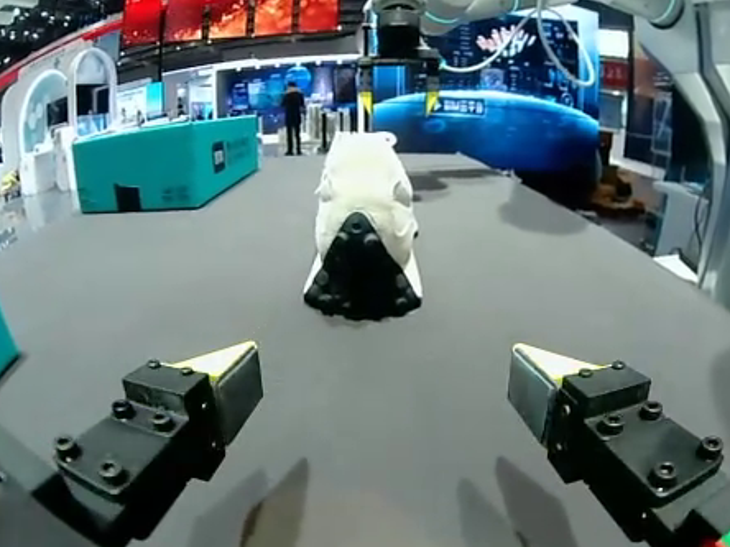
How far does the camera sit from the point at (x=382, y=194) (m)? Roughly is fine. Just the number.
0.23
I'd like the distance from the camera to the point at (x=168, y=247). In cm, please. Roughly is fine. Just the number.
38
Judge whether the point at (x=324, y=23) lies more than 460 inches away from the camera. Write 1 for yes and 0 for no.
0
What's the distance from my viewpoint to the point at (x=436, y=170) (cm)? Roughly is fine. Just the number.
80
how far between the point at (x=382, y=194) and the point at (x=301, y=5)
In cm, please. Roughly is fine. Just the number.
641
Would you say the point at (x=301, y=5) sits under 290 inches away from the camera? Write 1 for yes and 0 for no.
1
